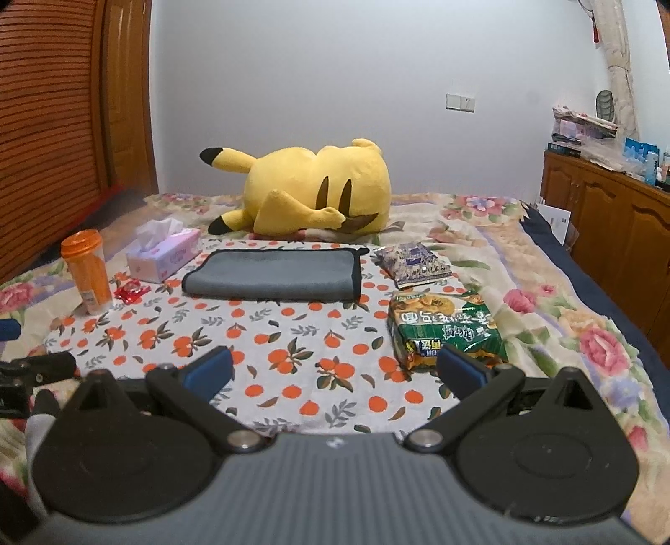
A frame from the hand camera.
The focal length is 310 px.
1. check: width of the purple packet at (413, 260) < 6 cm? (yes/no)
No
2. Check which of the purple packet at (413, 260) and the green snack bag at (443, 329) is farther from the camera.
purple packet
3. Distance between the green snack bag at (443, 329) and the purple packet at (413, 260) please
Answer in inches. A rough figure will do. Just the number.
8
